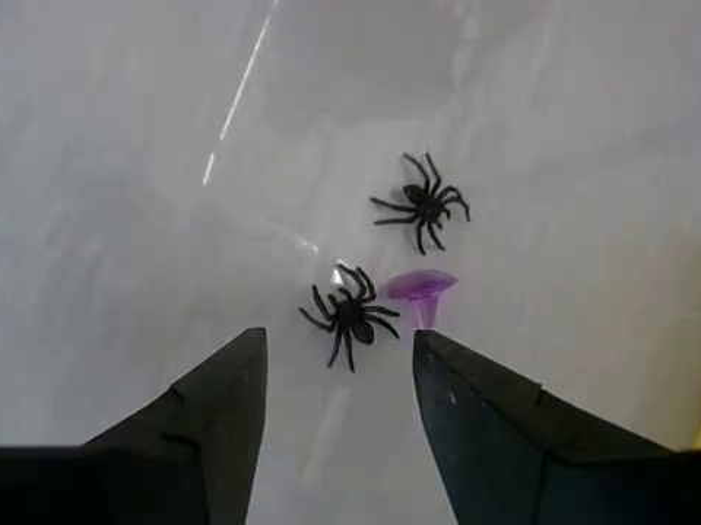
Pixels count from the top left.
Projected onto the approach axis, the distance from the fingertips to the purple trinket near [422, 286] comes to 5.2 cm.
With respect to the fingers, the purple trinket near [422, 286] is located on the right.
